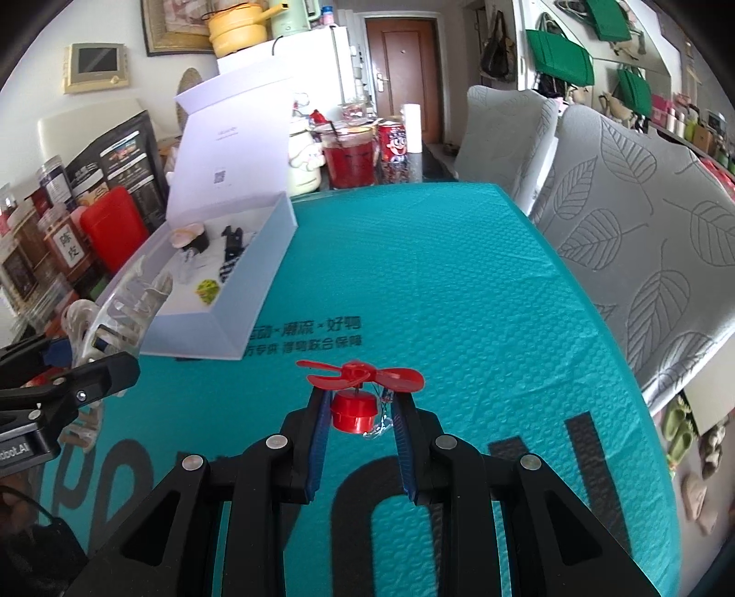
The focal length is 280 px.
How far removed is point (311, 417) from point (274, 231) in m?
0.259

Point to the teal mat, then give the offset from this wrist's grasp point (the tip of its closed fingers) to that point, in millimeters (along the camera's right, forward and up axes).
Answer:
[437,285], offset (70, 130, 63)

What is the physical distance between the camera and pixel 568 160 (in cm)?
32.7

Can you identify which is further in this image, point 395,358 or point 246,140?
point 246,140

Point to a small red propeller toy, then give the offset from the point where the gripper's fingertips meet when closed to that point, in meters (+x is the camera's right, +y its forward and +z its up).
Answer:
[356, 394], offset (-0.003, -0.017, 0.003)

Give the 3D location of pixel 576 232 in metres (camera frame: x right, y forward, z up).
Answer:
(0.341, 0.338, 0.129)

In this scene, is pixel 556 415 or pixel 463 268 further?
pixel 463 268

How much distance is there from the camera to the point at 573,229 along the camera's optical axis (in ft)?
1.132

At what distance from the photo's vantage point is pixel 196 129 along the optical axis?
1.168 feet

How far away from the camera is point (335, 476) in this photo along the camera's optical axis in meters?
0.153

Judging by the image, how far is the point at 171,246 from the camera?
0.377m

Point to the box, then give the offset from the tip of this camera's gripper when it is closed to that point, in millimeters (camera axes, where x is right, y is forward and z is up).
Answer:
[220, 321], offset (-109, 70, 30)

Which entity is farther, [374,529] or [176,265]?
[176,265]

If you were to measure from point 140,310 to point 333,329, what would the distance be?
0.154m

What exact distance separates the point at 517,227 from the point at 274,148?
0.338m

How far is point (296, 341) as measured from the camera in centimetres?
23.3

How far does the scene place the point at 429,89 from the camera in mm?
2787

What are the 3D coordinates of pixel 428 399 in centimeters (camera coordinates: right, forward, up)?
(4.6, 18.3, -5.8)

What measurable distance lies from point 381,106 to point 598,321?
394.7cm

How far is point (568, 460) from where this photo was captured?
0.130m
